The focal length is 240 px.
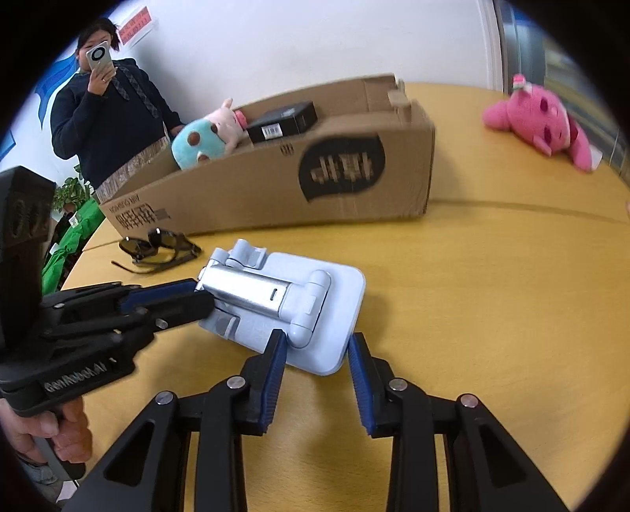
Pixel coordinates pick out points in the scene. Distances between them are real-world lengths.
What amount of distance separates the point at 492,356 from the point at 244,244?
17.9 cm

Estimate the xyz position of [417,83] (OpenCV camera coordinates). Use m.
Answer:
(0.365, -0.684, 0.622)

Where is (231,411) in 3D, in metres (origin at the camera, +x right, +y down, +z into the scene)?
(-0.026, 0.043, 0.063)

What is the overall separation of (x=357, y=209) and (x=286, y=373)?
0.140 meters

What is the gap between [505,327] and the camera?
122mm

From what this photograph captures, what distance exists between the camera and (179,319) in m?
0.119

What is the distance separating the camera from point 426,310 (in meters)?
0.147

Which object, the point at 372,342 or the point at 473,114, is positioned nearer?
the point at 372,342

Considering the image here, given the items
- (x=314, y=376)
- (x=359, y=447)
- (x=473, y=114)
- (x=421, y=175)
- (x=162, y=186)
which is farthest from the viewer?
(x=473, y=114)

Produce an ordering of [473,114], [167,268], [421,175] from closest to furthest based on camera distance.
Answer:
1. [421,175]
2. [167,268]
3. [473,114]

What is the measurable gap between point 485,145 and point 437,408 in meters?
0.378

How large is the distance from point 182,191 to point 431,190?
0.255 m

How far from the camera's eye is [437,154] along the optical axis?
265mm

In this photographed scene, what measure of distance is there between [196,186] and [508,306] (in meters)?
0.281

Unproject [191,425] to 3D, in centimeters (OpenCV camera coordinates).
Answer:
(-4.2, 5.2, 6.1)

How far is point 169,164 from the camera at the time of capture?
380 mm

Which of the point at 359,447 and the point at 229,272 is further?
the point at 229,272

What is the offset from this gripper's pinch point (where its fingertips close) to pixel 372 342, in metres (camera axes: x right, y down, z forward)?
(0.034, 0.007, 0.014)

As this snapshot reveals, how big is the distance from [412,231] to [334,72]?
0.866 meters

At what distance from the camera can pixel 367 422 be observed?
67 mm

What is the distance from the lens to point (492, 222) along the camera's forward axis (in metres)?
0.177

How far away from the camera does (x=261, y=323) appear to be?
0.432 ft

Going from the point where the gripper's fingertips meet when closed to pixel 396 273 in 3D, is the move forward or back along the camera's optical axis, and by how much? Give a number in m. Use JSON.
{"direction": "forward", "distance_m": 0.042}

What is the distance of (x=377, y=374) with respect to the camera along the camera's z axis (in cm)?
8.4

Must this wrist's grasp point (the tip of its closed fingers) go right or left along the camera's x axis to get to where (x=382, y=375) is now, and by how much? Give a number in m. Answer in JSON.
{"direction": "right", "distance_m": 0.024}

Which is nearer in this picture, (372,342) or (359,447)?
(359,447)

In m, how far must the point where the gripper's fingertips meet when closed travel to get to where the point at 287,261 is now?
0.051
